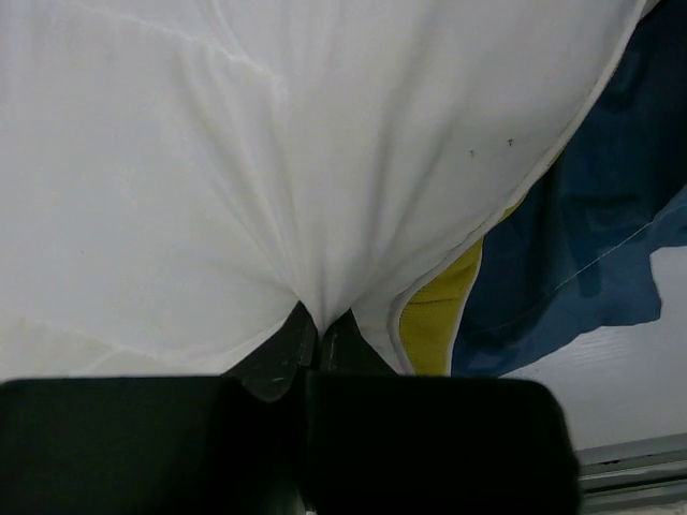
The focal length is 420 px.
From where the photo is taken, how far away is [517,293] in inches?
9.50

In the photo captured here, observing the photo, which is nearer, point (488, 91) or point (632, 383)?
point (488, 91)

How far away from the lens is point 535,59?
18.0 centimetres

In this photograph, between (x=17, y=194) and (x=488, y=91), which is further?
(x=17, y=194)

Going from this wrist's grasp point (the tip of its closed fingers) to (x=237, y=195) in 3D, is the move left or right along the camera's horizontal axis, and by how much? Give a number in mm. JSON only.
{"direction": "left", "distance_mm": 52}

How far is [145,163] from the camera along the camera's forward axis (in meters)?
0.248

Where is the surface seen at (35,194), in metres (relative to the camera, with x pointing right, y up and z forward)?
(-0.194, 0.042, 0.263)

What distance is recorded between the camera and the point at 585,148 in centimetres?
23.2

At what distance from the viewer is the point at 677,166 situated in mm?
217

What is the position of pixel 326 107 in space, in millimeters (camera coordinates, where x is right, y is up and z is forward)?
(-7, 69, 189)

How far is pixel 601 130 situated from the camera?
0.751 ft

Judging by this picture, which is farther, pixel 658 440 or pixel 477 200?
pixel 658 440

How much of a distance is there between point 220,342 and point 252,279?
5.1 centimetres

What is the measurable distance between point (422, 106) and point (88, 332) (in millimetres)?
262

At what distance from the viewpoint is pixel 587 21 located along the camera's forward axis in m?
0.177

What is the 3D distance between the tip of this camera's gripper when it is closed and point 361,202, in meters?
0.057

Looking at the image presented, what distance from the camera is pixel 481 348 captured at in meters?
0.245

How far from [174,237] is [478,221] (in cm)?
18.0

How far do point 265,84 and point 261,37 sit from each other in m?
0.021

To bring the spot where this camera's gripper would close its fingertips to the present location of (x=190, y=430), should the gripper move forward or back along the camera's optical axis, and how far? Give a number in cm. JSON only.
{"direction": "back", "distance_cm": 11.6}

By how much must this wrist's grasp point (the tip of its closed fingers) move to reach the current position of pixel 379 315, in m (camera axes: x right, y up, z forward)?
(0.019, -0.003, 0.006)

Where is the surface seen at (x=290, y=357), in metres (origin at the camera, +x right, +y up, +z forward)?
(-0.012, -0.021, 0.091)

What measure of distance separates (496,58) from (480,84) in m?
0.012

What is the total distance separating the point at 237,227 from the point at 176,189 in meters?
0.046

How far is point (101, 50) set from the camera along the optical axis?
228 mm
